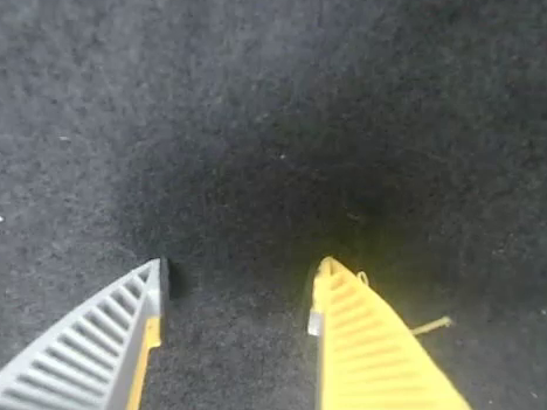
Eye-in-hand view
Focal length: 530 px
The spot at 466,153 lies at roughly 14.1 cm from the camera.
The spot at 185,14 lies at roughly 12.2 cm from the camera.
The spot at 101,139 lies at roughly 13.4 cm from the camera.
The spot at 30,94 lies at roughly 12.7 cm from the camera.
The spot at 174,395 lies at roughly 17.7 cm from the camera.
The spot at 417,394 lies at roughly 9.1 cm from the camera.
